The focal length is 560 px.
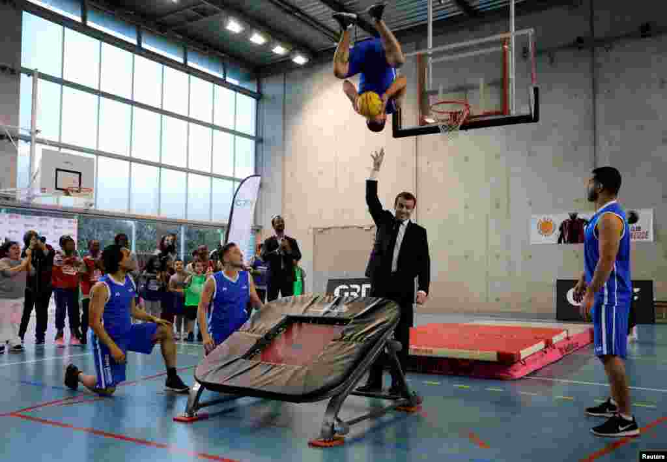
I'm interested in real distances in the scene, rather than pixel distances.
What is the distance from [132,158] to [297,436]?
44.2 feet

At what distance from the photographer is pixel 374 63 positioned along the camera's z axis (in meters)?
5.72

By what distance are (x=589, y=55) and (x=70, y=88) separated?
13216 mm

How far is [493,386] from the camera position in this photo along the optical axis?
5.23 metres

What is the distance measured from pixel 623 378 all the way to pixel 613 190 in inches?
47.8

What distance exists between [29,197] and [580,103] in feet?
43.3

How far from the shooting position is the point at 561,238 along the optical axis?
46.6ft

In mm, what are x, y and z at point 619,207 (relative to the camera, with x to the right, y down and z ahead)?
(1886, -154, 3719)

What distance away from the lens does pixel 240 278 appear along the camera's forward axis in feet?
16.8

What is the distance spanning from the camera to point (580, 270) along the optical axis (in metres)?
13.9

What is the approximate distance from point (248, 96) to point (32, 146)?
28.7 feet

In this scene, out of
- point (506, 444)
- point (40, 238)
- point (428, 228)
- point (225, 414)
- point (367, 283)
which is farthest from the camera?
point (428, 228)

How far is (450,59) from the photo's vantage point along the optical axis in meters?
9.33

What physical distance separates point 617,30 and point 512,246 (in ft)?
19.6

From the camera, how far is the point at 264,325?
4504mm

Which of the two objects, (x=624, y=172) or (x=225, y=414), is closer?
(x=225, y=414)

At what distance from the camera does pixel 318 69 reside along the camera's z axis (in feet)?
60.6

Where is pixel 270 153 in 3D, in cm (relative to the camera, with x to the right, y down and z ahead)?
(-215, -266, 1934)

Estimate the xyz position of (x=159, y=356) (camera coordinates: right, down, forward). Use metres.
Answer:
(-2.22, 1.61, 7.21)

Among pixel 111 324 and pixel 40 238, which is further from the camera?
pixel 40 238

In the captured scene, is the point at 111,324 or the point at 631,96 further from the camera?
the point at 631,96

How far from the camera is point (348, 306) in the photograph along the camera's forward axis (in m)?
4.42

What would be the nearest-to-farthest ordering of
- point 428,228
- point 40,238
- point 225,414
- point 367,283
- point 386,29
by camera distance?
1. point 225,414
2. point 386,29
3. point 40,238
4. point 367,283
5. point 428,228
